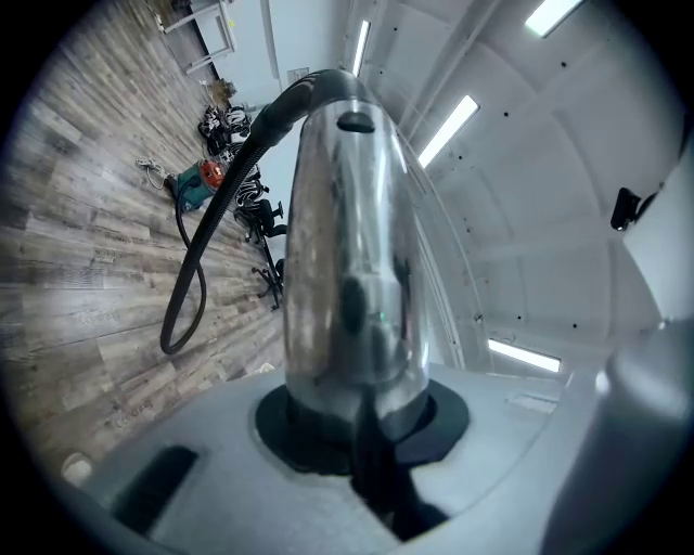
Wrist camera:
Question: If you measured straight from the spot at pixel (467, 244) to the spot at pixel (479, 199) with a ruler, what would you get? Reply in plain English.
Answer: distance from the spot at pixel (467, 244) to the spot at pixel (479, 199) is roughly 0.97 m

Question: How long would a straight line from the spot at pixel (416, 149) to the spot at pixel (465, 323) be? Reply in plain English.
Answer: The actual distance between the spot at pixel (416, 149) and the spot at pixel (465, 323) is close to 3.92 m.

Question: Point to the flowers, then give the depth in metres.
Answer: I don't see any flowers in this image.

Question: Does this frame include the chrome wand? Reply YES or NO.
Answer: YES

